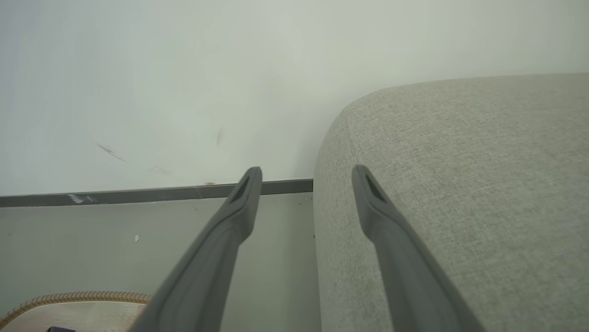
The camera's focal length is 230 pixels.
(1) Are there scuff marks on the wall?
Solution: Yes, a few faint ones.
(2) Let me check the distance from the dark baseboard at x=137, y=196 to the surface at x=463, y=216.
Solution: Just about 714 millimeters.
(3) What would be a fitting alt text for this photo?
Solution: Two gripper fingers reach toward a pale wall beside a rounded, upholstered piece of furniture.
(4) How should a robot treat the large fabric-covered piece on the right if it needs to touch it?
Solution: Press or push it gently and avoid snagging the fabric with the finger tips.
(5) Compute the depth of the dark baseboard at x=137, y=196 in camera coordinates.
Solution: I'd estimate 606 millimeters.
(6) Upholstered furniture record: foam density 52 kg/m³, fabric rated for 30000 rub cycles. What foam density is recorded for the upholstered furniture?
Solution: The recorded foam density is 52 kg/m³.
